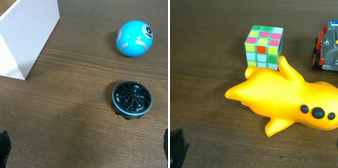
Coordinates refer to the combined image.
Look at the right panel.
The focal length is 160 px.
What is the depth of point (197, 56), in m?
0.323
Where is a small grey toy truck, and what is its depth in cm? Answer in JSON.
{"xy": [337, 47], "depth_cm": 22.4}
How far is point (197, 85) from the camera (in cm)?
27.4
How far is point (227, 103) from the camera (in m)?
0.248
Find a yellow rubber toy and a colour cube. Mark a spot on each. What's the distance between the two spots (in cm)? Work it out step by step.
Yellow rubber toy: at (290, 101), depth ≈ 18.6 cm
Colour cube: at (263, 46), depth ≈ 25.2 cm
Difference in the image plane ≈ 8.4 cm
Depth difference = 25.2 - 18.6 = 6.6 cm
Total distance = √(difference in the image plane² + depth difference²) = √(8.4² + 6.6²) = 10.7 cm
